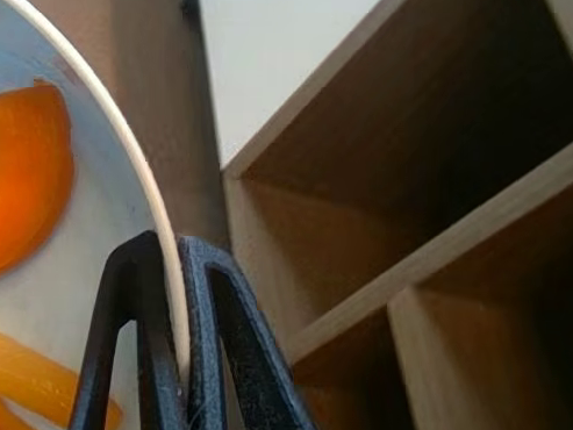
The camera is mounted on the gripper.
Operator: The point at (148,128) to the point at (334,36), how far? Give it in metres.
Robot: I get 0.303 metres.
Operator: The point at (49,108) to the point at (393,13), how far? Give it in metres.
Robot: I get 0.430 metres.
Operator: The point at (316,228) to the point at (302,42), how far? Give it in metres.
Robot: I get 0.153 metres.
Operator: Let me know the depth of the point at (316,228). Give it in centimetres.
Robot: That's 66.3 centimetres.
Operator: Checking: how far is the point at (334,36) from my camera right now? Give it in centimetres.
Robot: The camera is 59.6 centimetres from the point at (334,36).
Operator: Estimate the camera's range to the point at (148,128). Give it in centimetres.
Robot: It's about 83.2 centimetres away.
